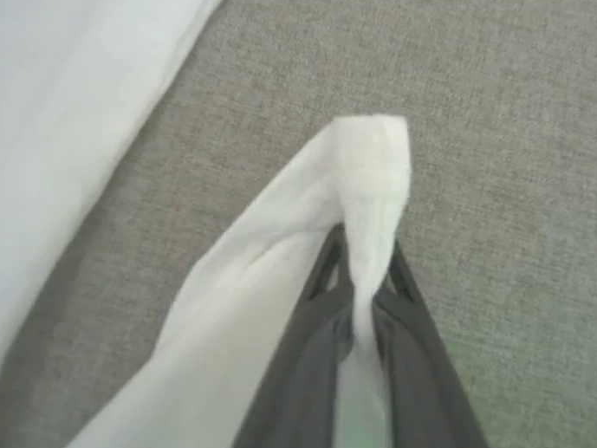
camera depth of the surface at (464, 78): 115 mm
the surface at (505, 55) z-depth: 117 mm
depth separation the surface at (473, 337) to the surface at (314, 64): 21 mm
camera range to the surface at (476, 351): 99 mm
